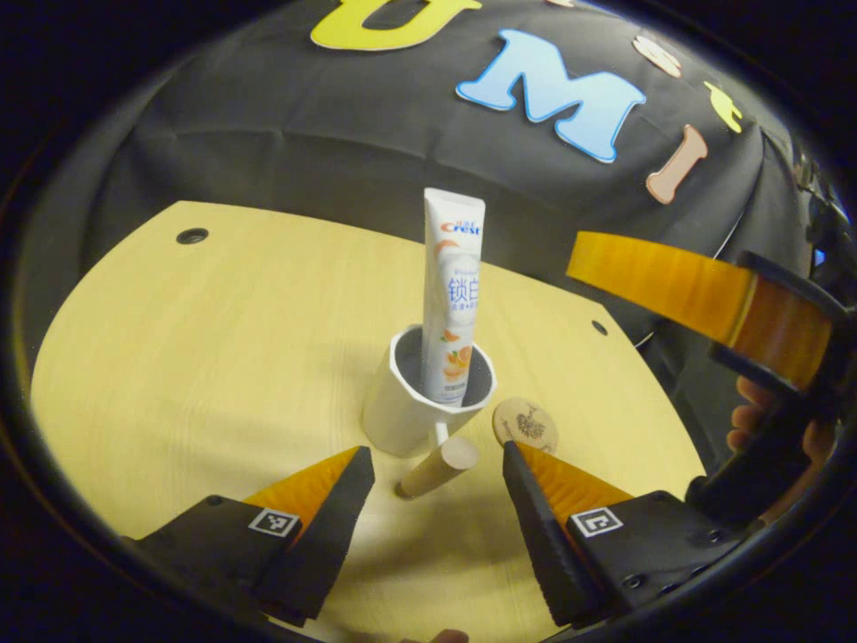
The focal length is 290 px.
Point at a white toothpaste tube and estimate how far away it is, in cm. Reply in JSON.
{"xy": [455, 212], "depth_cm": 15.8}
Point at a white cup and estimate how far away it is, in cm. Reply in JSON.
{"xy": [408, 422], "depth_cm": 19.4}
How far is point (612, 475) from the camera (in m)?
0.314
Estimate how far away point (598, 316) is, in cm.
74.3
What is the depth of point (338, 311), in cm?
36.1
